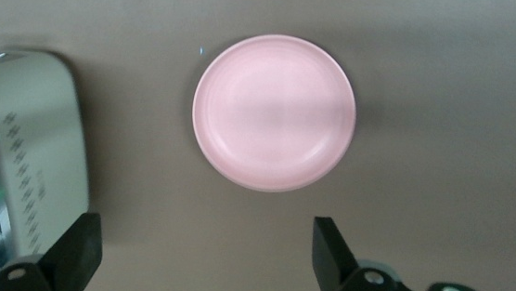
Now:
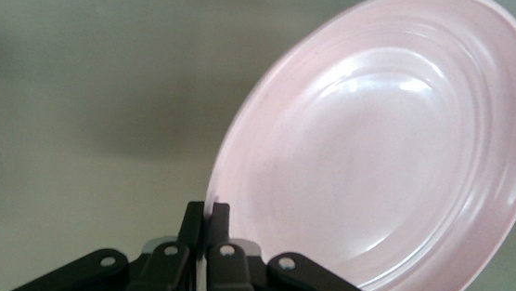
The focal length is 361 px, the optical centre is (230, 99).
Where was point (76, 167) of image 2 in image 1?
[199, 189]
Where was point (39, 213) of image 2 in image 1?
[171, 231]
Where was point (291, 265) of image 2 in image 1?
on the gripper
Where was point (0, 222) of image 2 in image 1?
[141, 240]
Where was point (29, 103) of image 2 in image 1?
[164, 138]
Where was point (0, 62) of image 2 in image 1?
[144, 109]
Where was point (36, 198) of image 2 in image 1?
[169, 218]
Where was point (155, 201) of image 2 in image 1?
[264, 216]
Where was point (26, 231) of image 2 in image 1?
[161, 247]
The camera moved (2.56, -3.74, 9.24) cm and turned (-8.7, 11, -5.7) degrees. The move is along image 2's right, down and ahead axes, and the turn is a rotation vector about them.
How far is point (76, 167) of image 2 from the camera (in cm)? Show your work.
In image 1: (199, 189)
Lens distortion: small
Corrected for the turn = (199, 189) rotated by (8.7, -11, 5.7) degrees = (123, 128)
Disparity in x = 123 − 76 = 47 px
Pixels from centre = 123 − 230 = -107 px
Depth = (focal length × move right − pixels from centre × move ahead) ÷ disparity = (361 × 2.56 − (-107) × 9.24) ÷ 47 = (924.16 − (-988.68)) ÷ 47 = 1912.84 ÷ 47 = 40.7 cm
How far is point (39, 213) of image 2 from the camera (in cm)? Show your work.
In image 1: (171, 231)
Lens distortion: small
Corrected for the turn = (171, 231) rotated by (8.7, -11, 5.7) degrees = (90, 167)
Disparity in x = 90 − 39 = 51 px
Pixels from centre = 90 − 230 = -140 px
Depth = (focal length × move right − pixels from centre × move ahead) ÷ disparity = (361 × 2.56 − (-140) × 9.24) ÷ 51 = (924.16 − (-1293.6)) ÷ 51 = 2217.76 ÷ 51 = 43.5 cm
